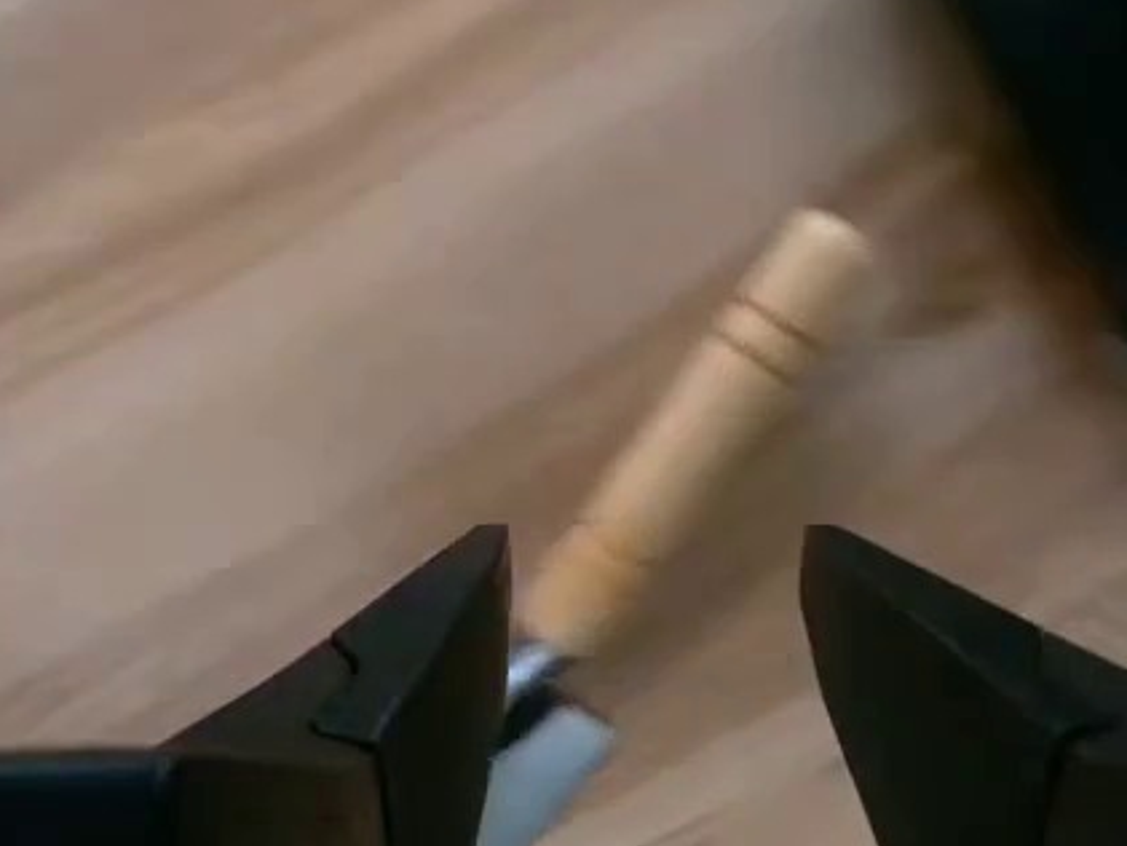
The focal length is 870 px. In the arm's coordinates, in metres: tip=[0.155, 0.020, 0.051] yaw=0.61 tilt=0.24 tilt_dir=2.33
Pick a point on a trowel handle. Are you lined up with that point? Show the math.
Trowel handle: at (729, 397)
Where the gripper would land: (659, 472)
Gap right in the image ≈ 0.013 m
Gap up in the image ≈ 0.014 m
Image right, in the arm's axes = (cos(yaw), sin(yaw)) = (cos(0.61), sin(0.61)) = (0.820, 0.573)
Image up, in the arm's axes = (-sin(yaw), cos(yaw)) = (-0.573, 0.820)
Move = gap right × image right + gap up × image up = 0.013 × (0.820, 0.573) + 0.014 × (-0.573, 0.820) = (0.003, 0.019) m
Goal = tip + move = (0.155, 0.020) + (0.003, 0.019) = (0.158, 0.039) m
Distance to move = √(0.003² + 0.019²) = 0.019 m
Lined up (within 0.02 m)? 0.019 < 0.02, so yes
